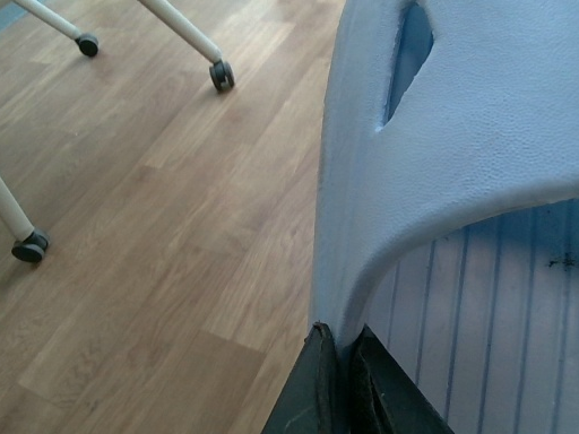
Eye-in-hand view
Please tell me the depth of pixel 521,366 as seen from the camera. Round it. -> That's 14 cm.
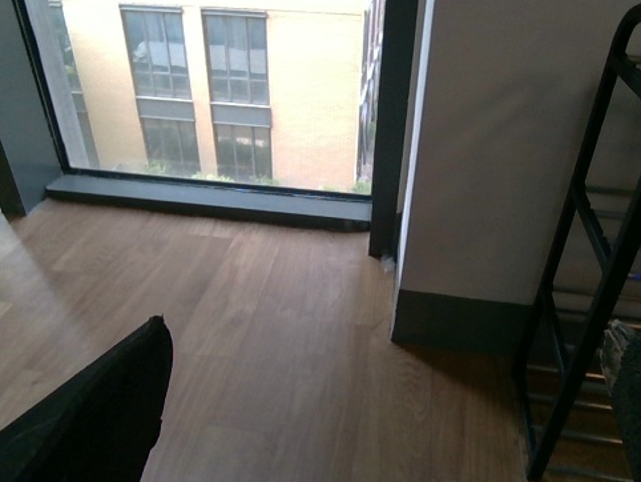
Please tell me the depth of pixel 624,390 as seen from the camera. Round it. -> That's 9 cm.
